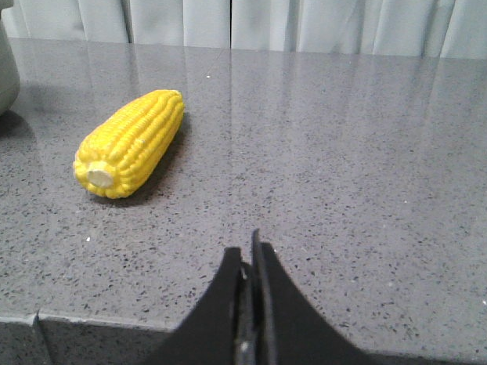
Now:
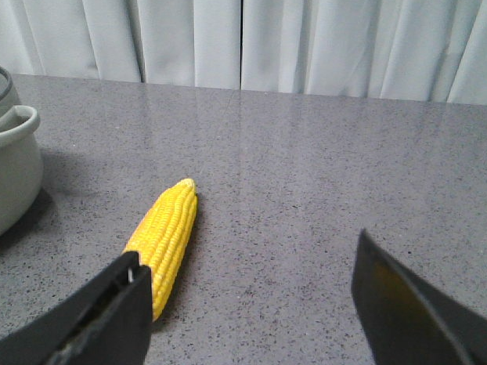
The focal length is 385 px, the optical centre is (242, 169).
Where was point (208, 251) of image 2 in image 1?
[196, 150]
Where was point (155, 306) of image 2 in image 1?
[135, 168]
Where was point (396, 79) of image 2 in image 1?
[388, 33]
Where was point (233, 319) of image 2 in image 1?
[223, 196]
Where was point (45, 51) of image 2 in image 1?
[30, 11]
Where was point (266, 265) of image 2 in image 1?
[259, 160]
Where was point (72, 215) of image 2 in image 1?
[49, 125]
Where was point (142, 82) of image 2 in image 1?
[130, 43]
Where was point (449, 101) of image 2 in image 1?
[442, 56]
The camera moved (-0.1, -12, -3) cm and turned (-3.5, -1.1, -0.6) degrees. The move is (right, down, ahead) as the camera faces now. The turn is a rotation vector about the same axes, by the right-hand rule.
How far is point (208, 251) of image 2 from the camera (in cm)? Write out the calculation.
In image 1: (196, 150)
Lens distortion: small
Corrected for the turn = (196, 150) rotated by (3.5, 1.1, 0.6) degrees = (204, 126)
Parallax in y = 126 − 251 = -125 px
Pixels from centre = 126 − 169 = -43 px
Depth = (focal length × move down − pixels from centre × move ahead) / parallax = (385 × (-12) − (-43) × (-3)) / (-125) = (-4620 − 129) / (-125) = -4749 / (-125) = 38.0 cm
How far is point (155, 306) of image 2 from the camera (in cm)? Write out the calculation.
In image 1: (135, 168)
Lens distortion: small
Corrected for the turn = (135, 168) rotated by (3.5, 1.1, 0.6) degrees = (143, 143)
Parallax in y = 143 − 306 = -163 px
Pixels from centre = 143 − 169 = -26 px
Depth = (focal length × move down − pixels from centre × move ahead) / parallax = (385 × (-12) − (-26) × (-3)) / (-163) = (-4620 − 78) / (-163) = -4698 / (-163) = 28.8 cm
